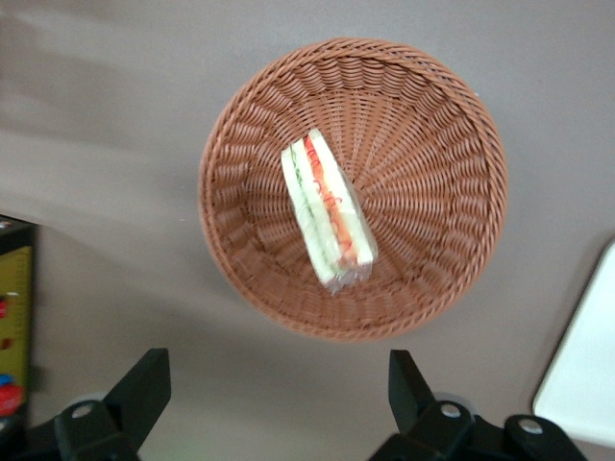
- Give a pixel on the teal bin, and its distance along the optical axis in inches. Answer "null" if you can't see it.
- null
